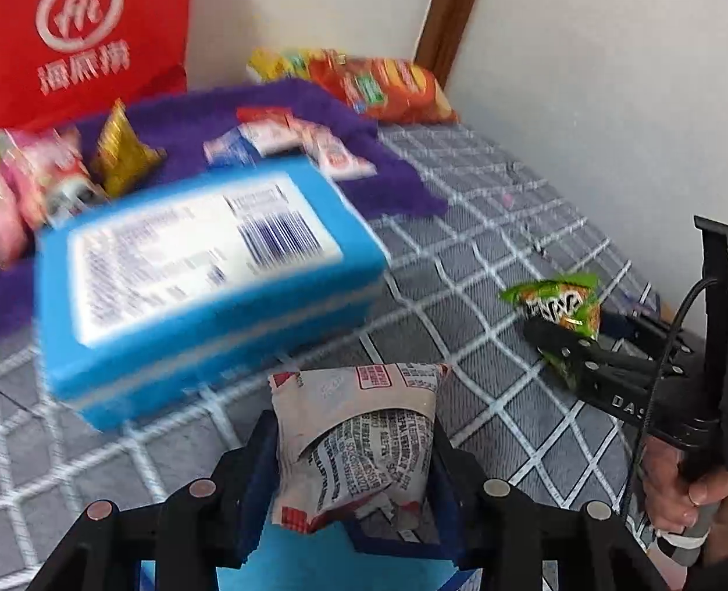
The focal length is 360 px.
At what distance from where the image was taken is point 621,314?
212mm

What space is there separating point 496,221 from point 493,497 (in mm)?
286

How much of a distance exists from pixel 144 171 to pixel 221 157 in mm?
67

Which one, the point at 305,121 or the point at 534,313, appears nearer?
the point at 534,313

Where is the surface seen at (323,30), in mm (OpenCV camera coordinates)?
(-59, -430, 457)

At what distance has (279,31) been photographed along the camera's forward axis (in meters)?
0.418

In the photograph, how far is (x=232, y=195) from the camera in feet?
0.526

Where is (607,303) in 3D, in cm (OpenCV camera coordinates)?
(23.7, 0.2, 28.9)

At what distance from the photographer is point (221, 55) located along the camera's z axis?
39.5cm

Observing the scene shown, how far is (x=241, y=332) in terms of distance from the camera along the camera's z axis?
141 mm

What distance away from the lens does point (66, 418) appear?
12.3cm

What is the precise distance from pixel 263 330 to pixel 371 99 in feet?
1.065

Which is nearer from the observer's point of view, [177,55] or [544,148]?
[177,55]

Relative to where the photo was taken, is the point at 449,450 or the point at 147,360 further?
the point at 147,360

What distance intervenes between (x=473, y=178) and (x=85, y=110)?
0.418 m

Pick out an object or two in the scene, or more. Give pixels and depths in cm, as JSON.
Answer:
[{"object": "pale packet", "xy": [354, 443], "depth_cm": 9.3}]

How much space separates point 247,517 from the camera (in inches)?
2.64

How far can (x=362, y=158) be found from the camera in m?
0.274
